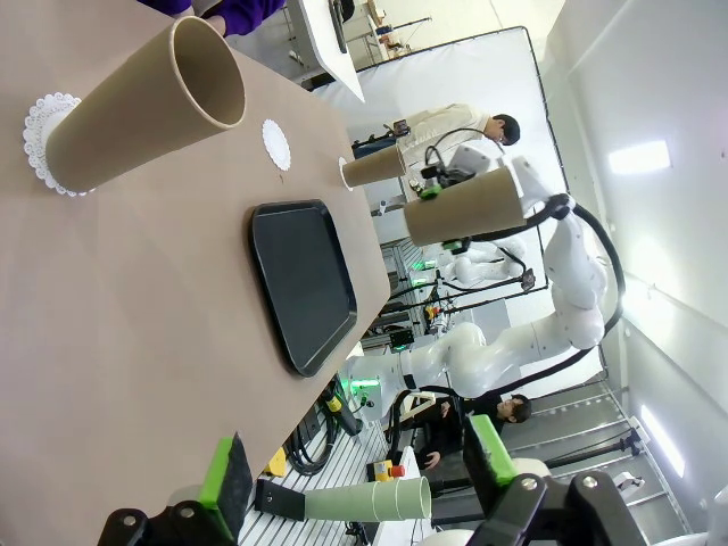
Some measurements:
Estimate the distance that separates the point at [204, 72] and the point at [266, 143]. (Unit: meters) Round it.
about 0.43 m
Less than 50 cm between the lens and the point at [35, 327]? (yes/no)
yes
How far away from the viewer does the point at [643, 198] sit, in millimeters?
about 2801 mm
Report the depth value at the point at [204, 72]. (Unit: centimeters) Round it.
about 26 cm
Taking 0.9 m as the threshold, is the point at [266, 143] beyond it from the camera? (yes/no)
no
